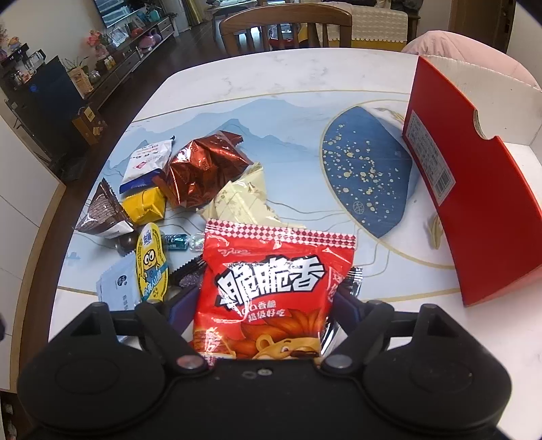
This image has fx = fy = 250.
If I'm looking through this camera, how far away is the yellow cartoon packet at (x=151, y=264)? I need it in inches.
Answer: 7.8 inches.
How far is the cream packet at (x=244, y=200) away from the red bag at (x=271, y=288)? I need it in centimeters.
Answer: 7.9 centimeters.
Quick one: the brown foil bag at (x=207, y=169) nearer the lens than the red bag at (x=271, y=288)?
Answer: Nope.
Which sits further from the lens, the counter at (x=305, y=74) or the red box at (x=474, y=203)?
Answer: The counter.
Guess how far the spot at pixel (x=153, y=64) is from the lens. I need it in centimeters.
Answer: 249.8 centimeters.
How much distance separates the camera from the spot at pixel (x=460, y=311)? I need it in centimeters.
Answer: 15.6 centimeters.
